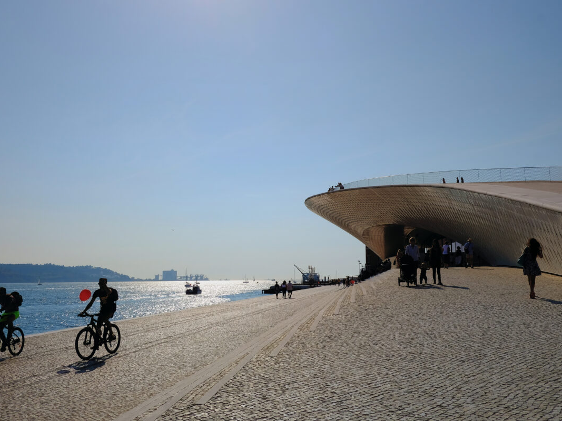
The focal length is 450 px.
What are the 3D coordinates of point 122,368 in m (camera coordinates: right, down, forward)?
(-2.52, 2.52, 7.24)

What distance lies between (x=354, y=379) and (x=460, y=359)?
1763mm

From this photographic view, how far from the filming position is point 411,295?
45.6 ft

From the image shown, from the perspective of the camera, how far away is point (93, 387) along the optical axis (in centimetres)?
597

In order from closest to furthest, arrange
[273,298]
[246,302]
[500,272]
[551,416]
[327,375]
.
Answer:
1. [551,416]
2. [327,375]
3. [500,272]
4. [246,302]
5. [273,298]

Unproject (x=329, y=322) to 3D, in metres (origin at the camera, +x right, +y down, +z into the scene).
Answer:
(1.10, 2.51, 10.04)

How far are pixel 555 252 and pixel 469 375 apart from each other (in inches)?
554

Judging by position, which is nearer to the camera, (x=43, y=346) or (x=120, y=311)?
(x=43, y=346)

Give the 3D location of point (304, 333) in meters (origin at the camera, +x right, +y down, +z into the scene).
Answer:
(0.47, 2.47, 9.04)

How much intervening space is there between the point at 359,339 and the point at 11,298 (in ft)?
23.5

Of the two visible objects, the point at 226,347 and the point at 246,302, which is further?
the point at 246,302

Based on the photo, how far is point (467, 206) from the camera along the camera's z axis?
91.7 ft

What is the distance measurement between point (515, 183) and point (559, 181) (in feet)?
8.49

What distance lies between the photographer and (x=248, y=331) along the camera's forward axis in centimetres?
1109

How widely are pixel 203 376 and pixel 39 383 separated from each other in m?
2.43

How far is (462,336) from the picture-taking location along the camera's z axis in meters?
7.56

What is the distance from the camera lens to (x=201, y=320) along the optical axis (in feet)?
50.1

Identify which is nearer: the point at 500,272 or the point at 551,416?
the point at 551,416

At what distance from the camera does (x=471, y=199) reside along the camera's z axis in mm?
26201

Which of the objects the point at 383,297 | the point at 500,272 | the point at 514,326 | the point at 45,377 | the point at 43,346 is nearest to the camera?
the point at 45,377

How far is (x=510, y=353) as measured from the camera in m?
6.22

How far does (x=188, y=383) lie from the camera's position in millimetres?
5638

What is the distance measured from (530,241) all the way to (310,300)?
14.1 metres
